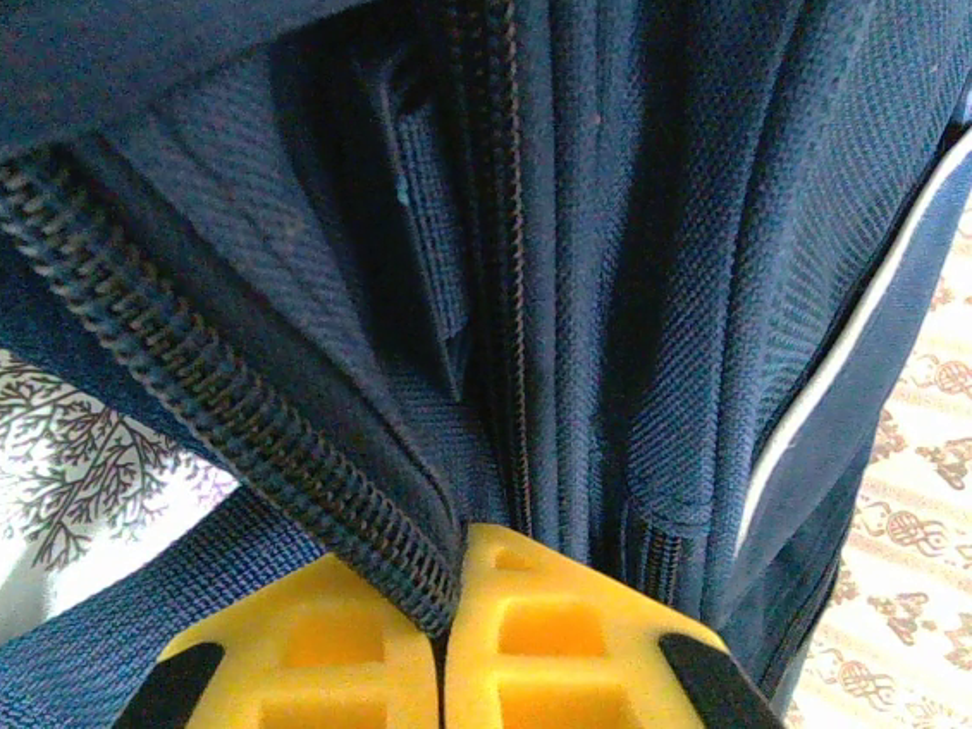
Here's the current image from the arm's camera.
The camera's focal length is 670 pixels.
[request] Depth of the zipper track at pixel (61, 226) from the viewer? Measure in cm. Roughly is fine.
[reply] 5 centimetres from the camera.
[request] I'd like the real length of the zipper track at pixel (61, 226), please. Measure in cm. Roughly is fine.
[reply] Maybe 6 centimetres.
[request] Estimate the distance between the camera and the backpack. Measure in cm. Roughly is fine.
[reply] It's 8 centimetres away.
